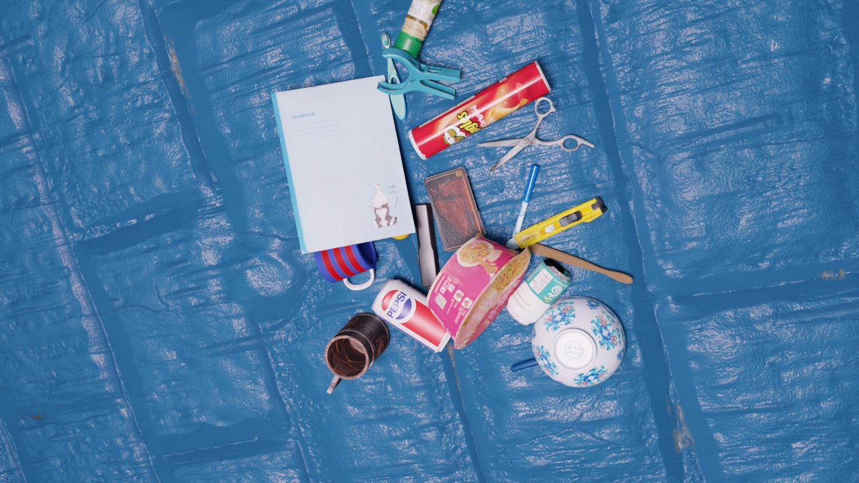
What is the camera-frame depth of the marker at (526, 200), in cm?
95.3
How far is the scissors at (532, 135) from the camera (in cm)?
92.2
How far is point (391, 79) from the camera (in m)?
0.946
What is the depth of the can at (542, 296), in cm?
95.3
